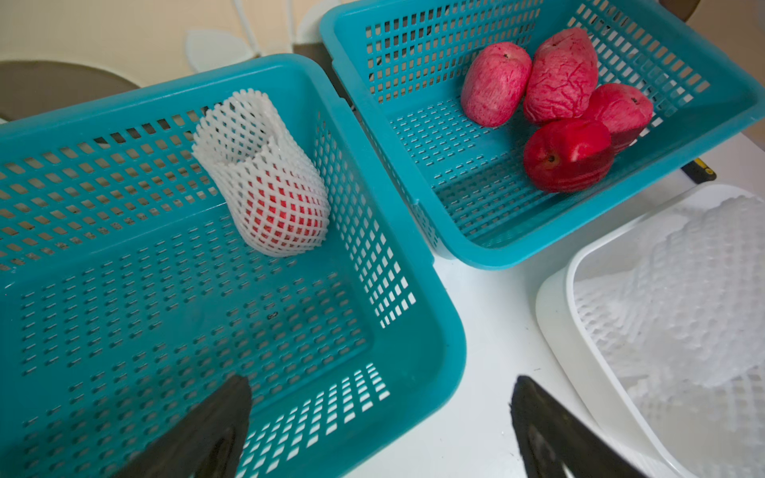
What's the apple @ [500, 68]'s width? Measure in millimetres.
66

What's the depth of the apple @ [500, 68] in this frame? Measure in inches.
11.2

